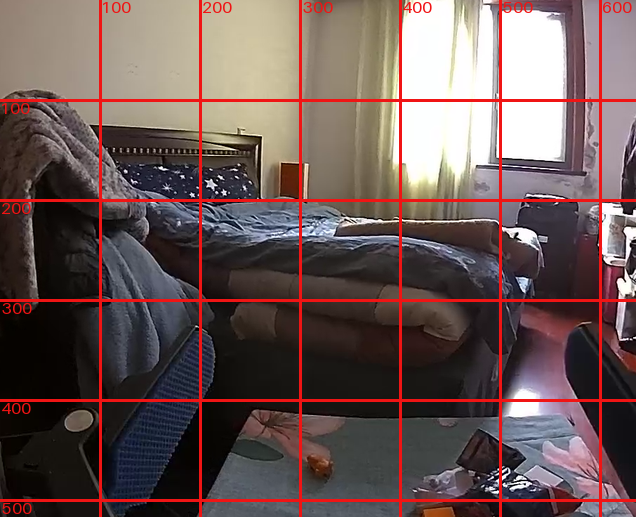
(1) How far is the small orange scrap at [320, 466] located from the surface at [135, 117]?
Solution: 238 cm
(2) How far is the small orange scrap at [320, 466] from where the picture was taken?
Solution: 56 cm
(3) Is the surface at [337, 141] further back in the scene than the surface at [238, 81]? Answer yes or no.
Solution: Yes
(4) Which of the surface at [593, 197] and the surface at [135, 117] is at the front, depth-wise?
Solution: The surface at [135, 117]
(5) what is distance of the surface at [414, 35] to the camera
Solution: 321 cm
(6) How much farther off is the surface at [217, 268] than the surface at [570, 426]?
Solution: 52 cm
